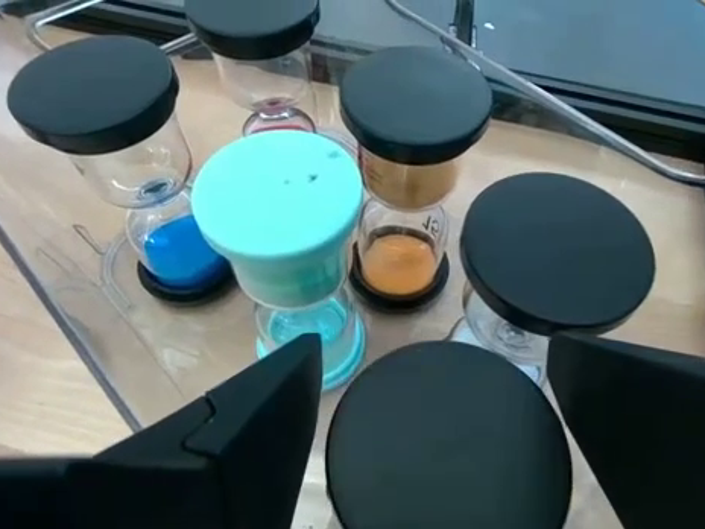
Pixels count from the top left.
Prompt: Does the hand's line of travel pass the black-capped sand timer at (556, 248) at a distance of 0.6in or less?
A: No
B: Yes
Response: A

Prompt: What's the forward offset of the black-capped sand timer at (556, 248) from the fingertips along the tool axis, in inches?
Response: 0.6in

